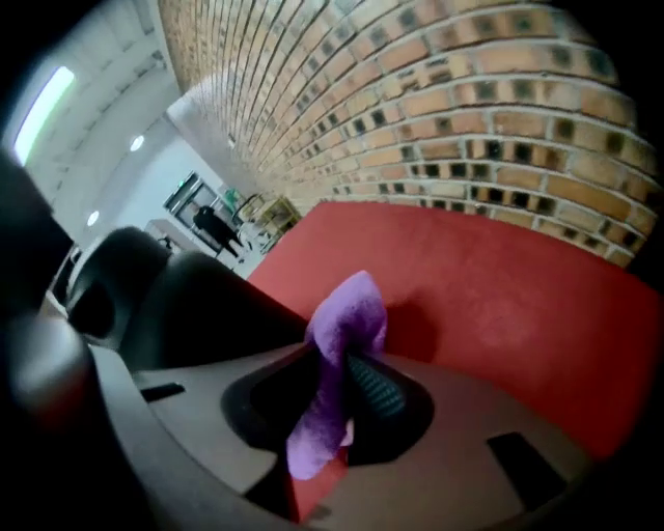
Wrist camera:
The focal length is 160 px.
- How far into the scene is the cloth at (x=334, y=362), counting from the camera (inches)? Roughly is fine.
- Approximately 4 inches
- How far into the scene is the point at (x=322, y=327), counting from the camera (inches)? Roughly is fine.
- Approximately 4 inches
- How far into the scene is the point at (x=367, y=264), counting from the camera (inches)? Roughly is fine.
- Approximately 8 inches
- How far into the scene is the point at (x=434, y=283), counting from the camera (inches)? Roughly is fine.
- Approximately 5 inches
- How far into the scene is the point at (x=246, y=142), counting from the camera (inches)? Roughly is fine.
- Approximately 32 inches
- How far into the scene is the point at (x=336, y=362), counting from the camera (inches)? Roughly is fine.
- Approximately 4 inches
